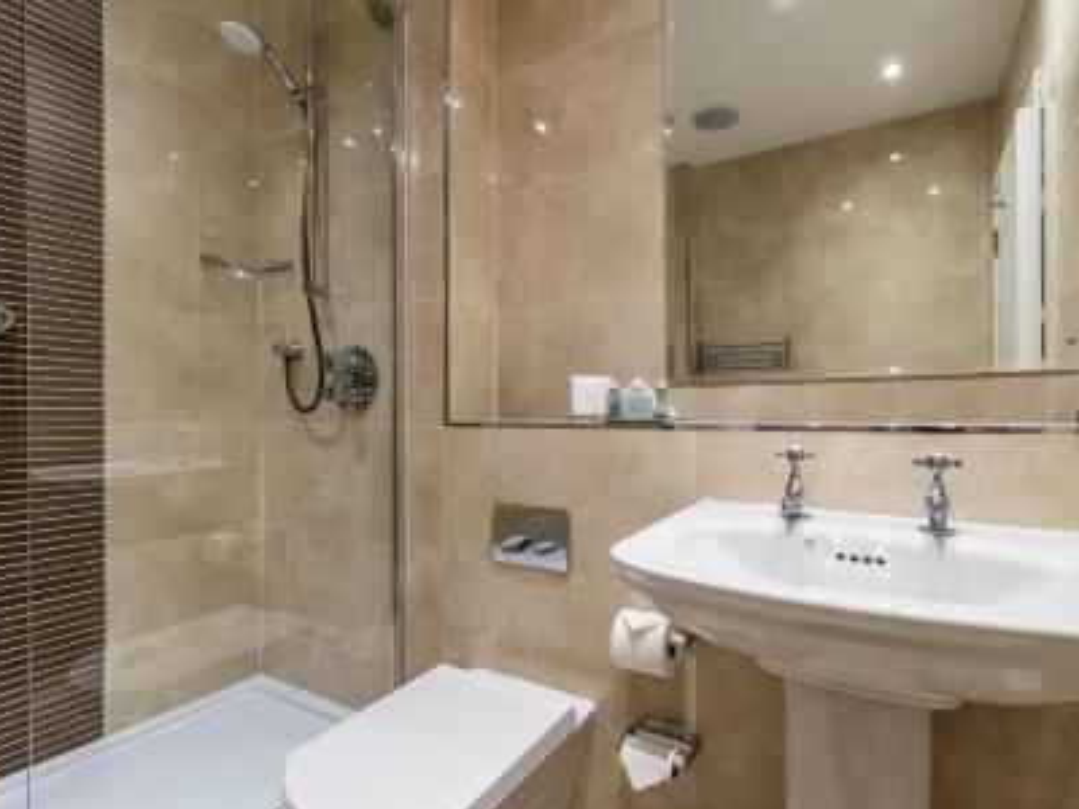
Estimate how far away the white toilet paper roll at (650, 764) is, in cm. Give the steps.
Opposite edges: (618, 758), (681, 758)
Physical size: about 11.6 cm
Apparent size = 681 - 618 = 63 px
Focal length: about 570 px
Depth = focal length * physical size / apparent size = 570 * 11.6 / 63 = 105.0 cm
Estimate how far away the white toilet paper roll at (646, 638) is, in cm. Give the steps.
Opposite edges: (642, 609), (643, 674)
Physical size: about 11.6 cm
Apparent size = sqrt((643 - 642)^2 + (674 - 609)^2) = 65 px
Depth = focal length * physical size / apparent size = 570 * 11.6 / 65 = 101.7 cm
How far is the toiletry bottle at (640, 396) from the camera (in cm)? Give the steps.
Opposite edges: (637, 376), (637, 420)
Physical size: about 9.5 cm
Apparent size = 420 - 376 = 44 px
Depth = focal length * physical size / apparent size = 570 * 9.5 / 44 = 123.1 cm
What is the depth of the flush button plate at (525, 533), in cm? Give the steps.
Opposite edges: (491, 538), (570, 538)
Physical size: about 18.0 cm
Apparent size = 570 - 491 = 79 px
Depth = focal length * physical size / apparent size = 570 * 18.0 / 79 = 129.9 cm
